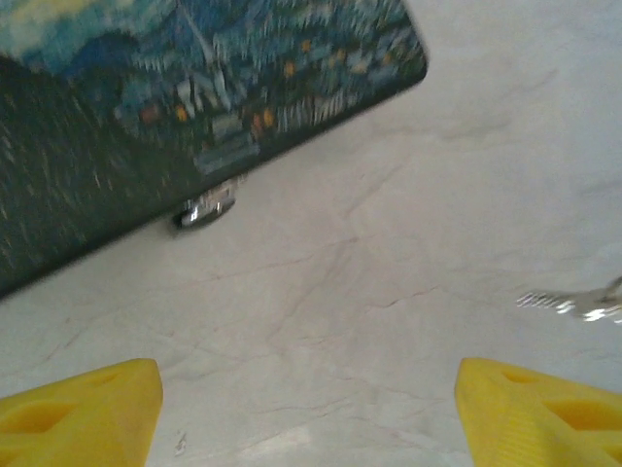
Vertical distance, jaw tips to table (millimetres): 134
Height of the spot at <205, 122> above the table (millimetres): 85
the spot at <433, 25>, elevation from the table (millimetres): 0
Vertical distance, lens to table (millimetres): 219
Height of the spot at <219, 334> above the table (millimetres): 0
